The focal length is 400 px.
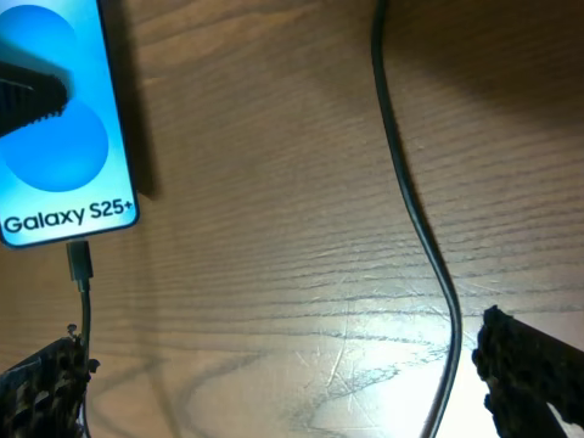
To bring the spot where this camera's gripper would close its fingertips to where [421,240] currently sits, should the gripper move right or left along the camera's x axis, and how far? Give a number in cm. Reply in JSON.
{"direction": "right", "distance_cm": 7.0}

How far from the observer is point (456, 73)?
180mm

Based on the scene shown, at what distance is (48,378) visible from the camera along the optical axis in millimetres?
76

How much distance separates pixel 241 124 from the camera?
22.1cm

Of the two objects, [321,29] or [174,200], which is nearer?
[321,29]

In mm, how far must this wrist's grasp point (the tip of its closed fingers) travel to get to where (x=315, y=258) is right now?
127

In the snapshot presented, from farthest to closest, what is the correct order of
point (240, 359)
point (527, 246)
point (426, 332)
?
point (240, 359), point (426, 332), point (527, 246)

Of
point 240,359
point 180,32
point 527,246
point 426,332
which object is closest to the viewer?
point 527,246

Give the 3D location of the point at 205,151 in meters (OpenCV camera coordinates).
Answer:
(-0.052, -0.040, 0.233)

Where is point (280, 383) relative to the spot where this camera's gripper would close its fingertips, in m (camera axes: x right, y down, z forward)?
(-0.001, 0.067, 0.147)

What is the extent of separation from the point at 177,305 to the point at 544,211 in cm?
21.3

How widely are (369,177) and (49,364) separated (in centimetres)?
16.1

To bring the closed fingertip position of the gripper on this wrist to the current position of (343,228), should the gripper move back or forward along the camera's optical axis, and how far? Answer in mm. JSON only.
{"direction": "forward", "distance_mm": 116}

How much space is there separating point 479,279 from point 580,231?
4.4 cm

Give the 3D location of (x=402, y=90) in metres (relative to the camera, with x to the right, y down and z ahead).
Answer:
(0.052, -0.061, 0.189)

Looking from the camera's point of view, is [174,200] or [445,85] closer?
[445,85]

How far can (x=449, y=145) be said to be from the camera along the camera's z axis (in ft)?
0.61

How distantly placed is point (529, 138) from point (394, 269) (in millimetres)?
84

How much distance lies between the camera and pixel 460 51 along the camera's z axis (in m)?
0.18

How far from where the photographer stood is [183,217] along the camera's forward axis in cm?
24.7

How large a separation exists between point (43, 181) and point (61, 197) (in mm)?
12

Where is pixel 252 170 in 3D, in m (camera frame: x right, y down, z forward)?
(-0.023, -0.027, 0.224)

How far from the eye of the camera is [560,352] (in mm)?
74

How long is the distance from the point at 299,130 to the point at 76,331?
24.1 cm

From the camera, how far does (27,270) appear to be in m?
0.31

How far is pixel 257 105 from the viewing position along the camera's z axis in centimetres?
21.6

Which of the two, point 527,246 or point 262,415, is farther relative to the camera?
point 262,415
